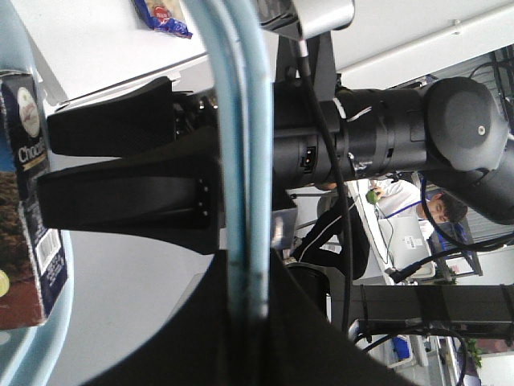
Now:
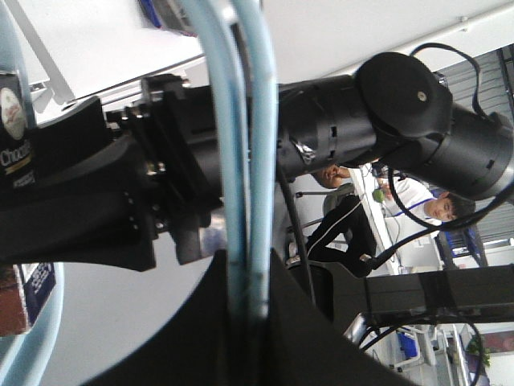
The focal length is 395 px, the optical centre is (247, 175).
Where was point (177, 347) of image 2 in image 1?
on the gripper
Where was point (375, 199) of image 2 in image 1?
[368, 200]
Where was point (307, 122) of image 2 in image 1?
moved
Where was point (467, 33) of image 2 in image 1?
[459, 36]
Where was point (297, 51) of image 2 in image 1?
hidden
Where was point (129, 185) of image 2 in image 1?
moved
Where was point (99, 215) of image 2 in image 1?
moved
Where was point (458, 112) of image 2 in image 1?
moved
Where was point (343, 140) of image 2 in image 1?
moved
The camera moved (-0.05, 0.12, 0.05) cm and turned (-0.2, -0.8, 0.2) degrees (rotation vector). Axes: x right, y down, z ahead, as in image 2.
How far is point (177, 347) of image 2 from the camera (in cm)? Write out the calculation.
Same point in image 1: it moves with the camera, so can't triangulate
Depth by eye ≈ 7.3 cm
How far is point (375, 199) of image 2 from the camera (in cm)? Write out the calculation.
Same point in image 1: (368, 200)
Lens distortion: small
Without the rotation = (368, 200) rotated by (0.2, 0.8, -0.2) degrees = (374, 198)
Parallax in x = 374 − 375 = -1 px, too small to triangulate
Depth by eye ≈ 207.5 cm
